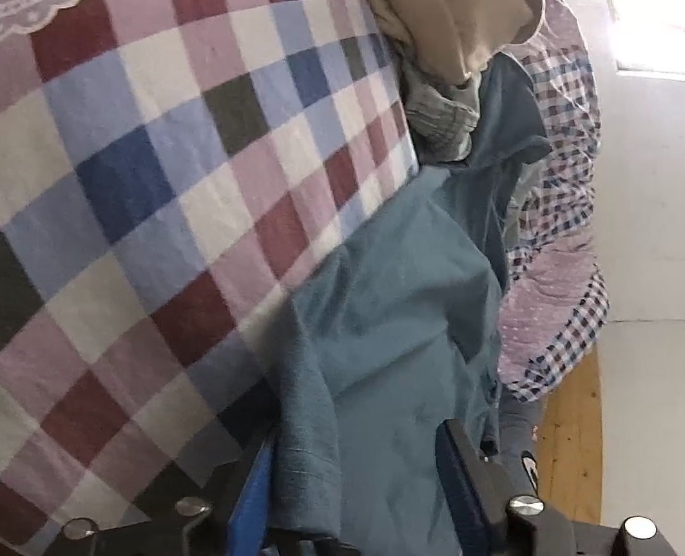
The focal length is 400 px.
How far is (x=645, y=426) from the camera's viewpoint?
1138 millimetres

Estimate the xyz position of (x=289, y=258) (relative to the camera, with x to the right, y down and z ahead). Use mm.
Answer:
(-21, -8, 161)

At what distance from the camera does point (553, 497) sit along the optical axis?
3.431 ft

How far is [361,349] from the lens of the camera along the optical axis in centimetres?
20.3

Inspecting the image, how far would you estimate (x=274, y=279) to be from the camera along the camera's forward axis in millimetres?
154

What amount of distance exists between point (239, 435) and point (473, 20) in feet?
0.97

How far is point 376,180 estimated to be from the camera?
0.22 m

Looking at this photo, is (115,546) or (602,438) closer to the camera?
(115,546)

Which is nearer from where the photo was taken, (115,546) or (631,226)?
(115,546)

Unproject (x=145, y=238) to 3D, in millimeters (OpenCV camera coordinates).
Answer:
(-59, -13, 109)

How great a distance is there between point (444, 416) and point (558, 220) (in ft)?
3.00

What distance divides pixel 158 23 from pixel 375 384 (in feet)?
0.70

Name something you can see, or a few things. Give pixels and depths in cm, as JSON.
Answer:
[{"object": "checked bed", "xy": [106, 191], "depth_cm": 9.6}]

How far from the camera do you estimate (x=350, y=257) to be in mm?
192

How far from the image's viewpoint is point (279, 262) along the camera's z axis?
15.6cm

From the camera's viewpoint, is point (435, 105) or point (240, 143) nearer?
point (240, 143)

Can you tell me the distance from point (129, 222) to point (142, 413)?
63 mm

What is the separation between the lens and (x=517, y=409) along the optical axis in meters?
1.11
